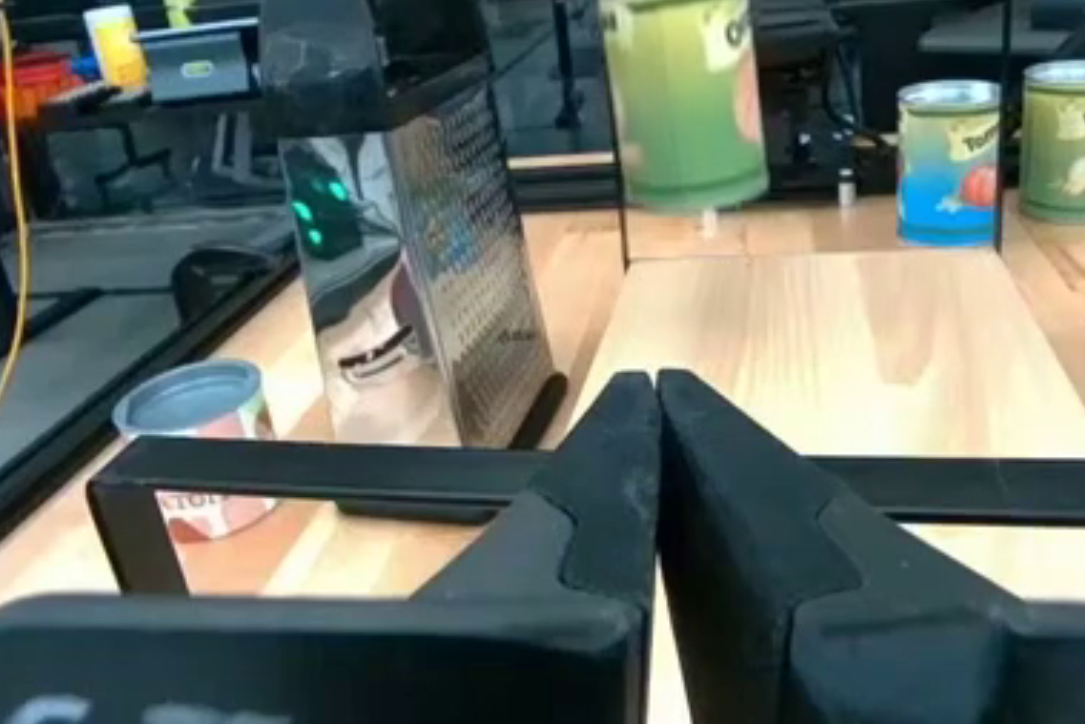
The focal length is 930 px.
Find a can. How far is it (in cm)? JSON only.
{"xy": [1077, 90], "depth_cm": 60.1}
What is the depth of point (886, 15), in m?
0.93
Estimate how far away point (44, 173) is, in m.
3.93
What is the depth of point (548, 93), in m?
3.92
